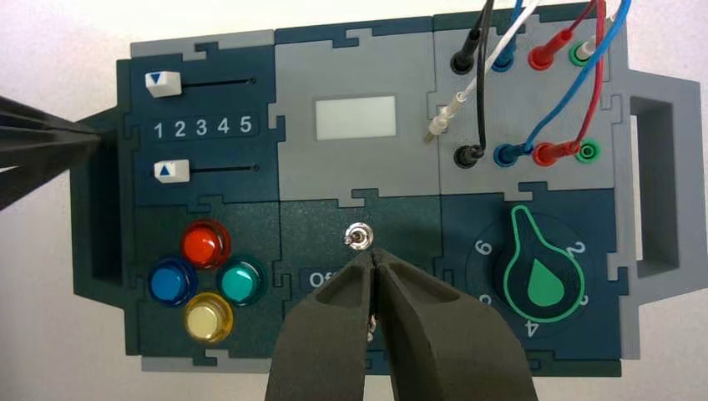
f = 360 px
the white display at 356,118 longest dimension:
5.1 centimetres
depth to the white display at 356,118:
22.7 centimetres
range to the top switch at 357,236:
22.6 centimetres
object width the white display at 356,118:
2.6 centimetres
